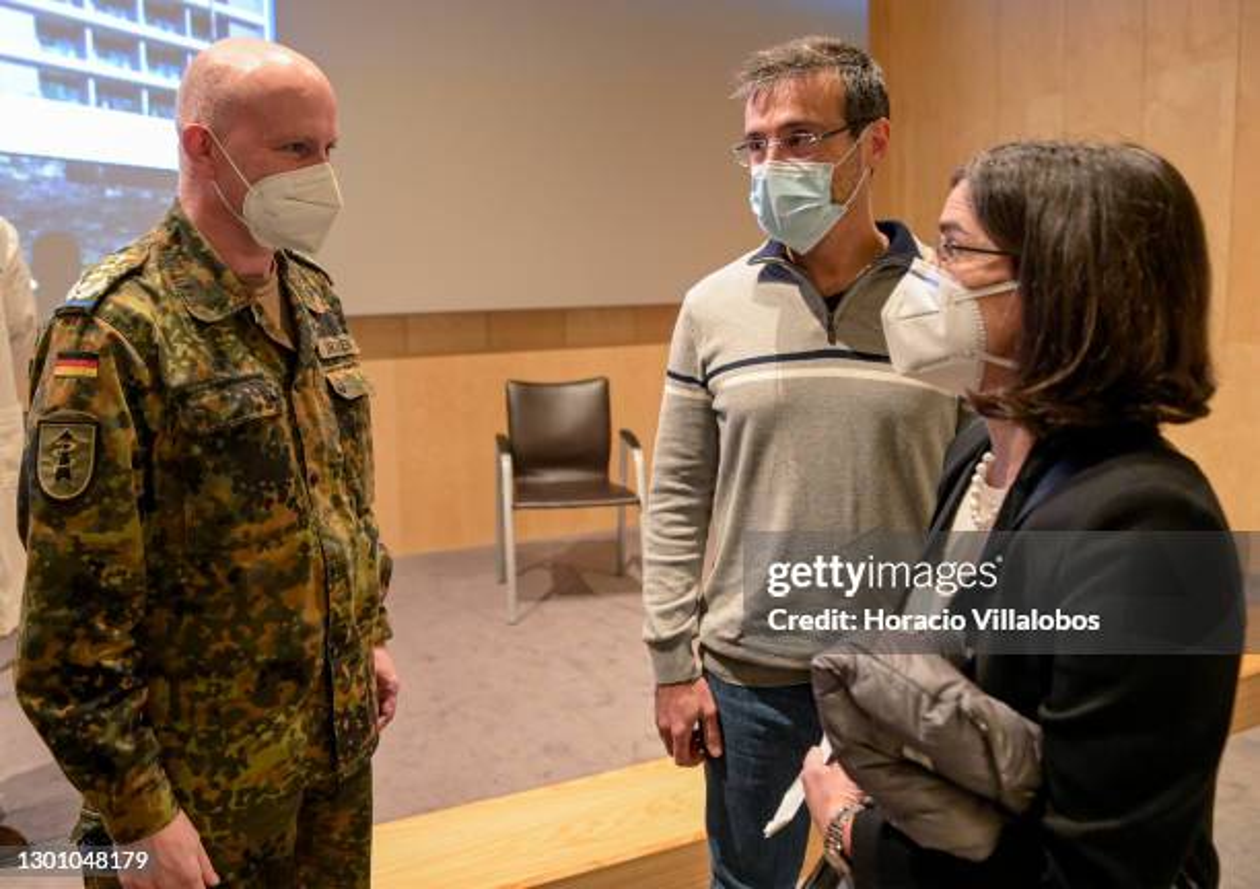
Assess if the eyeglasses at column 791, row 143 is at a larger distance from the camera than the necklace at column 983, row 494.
Yes

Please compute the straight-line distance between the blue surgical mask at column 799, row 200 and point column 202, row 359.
68 cm

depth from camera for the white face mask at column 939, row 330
138 cm

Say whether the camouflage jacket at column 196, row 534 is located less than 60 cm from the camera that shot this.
No

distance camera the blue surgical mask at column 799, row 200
170 cm

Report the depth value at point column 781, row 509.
164 cm

